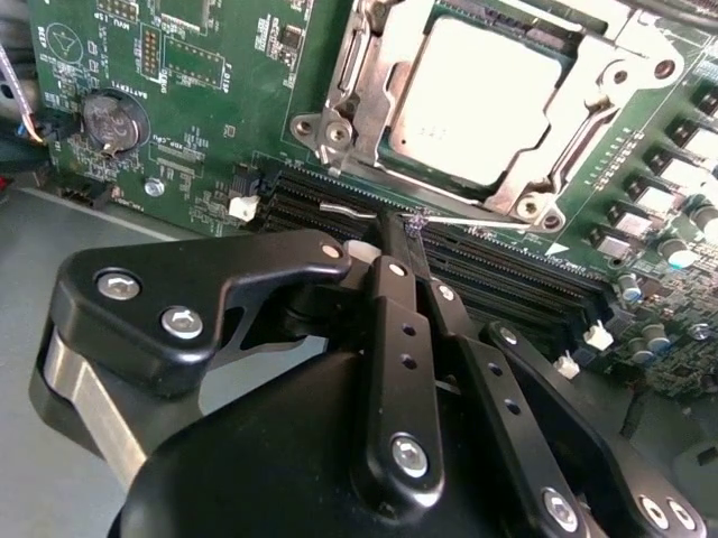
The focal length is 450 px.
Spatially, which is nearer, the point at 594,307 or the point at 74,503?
the point at 74,503

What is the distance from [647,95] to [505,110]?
0.042 m

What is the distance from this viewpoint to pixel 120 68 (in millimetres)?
150

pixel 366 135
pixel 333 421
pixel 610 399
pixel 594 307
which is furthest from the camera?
pixel 610 399

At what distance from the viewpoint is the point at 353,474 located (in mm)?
63

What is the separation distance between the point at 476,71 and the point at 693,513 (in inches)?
4.50

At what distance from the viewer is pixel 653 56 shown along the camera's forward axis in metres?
0.122

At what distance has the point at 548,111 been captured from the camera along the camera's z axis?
0.426 ft

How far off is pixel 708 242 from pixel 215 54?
18.1 cm

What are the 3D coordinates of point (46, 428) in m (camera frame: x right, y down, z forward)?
(-0.086, 0.045, 0.121)

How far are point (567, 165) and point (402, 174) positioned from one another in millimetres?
53

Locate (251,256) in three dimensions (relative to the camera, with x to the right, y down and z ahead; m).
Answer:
(-0.023, -0.002, 0.096)

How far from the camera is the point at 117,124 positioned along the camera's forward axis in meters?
0.157

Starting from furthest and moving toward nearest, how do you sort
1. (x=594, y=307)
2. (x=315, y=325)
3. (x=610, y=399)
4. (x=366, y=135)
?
(x=610, y=399) → (x=594, y=307) → (x=366, y=135) → (x=315, y=325)

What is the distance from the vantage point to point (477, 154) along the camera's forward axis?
14.1 cm

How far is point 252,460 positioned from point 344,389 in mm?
23

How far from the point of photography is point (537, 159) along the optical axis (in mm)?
140

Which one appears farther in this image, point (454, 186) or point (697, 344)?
point (697, 344)

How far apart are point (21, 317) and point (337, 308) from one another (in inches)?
4.28

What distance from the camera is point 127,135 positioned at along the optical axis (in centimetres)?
15.8

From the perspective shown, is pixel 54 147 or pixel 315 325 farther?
pixel 54 147

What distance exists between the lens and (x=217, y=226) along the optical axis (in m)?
0.186

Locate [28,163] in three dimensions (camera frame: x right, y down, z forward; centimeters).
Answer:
(-13.1, -4.1, 17.5)
